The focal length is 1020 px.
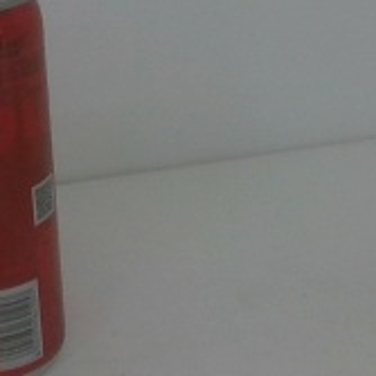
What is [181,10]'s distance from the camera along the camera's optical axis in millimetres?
531

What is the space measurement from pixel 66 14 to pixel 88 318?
0.165 m

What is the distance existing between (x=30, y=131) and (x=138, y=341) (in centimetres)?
12.2

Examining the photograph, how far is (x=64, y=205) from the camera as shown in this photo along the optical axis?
0.526 metres

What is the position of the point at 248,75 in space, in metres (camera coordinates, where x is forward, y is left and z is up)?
(0.560, -0.033, 0.062)

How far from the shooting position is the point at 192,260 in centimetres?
47.8

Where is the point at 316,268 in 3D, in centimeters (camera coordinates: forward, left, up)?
(47.1, -5.8, -3.7)

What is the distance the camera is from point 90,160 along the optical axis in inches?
21.86

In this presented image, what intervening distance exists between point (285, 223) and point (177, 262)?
6.6 centimetres

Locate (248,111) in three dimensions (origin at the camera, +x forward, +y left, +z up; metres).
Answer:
(0.571, -0.034, 0.043)

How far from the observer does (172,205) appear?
527 millimetres

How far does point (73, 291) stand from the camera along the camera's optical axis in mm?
451

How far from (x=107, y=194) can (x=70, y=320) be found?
0.390 ft

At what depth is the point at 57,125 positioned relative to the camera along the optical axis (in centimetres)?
53.9

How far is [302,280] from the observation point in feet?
1.518

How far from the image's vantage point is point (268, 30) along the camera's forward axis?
0.552m

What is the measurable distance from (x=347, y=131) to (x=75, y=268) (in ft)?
0.674

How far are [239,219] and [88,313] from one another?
0.360ft
